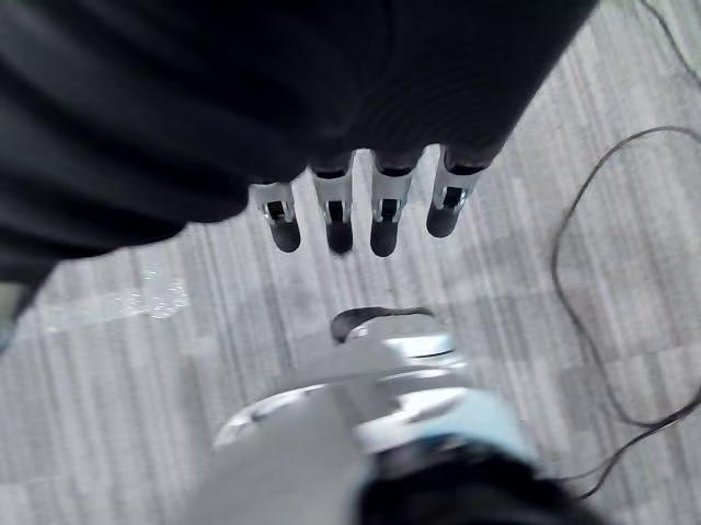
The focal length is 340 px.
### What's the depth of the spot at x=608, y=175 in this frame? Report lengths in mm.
595

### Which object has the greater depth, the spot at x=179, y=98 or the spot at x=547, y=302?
spot at x=547, y=302

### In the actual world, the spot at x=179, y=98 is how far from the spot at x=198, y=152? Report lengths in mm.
12

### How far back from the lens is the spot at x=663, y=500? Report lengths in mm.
594

